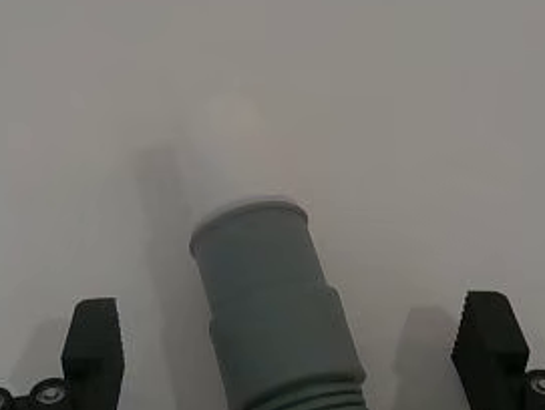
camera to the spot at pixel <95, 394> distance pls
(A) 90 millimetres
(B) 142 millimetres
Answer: (B)
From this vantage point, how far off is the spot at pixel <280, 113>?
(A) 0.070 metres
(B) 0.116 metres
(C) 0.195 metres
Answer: (C)
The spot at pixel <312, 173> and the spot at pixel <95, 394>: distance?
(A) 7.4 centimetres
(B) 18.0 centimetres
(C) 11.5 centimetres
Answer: (A)
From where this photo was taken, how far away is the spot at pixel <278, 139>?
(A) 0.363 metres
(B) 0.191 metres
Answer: (B)
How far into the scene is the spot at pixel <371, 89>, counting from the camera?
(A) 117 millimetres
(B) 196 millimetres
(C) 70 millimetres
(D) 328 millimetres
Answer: (B)
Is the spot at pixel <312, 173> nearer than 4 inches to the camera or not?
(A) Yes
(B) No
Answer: (B)
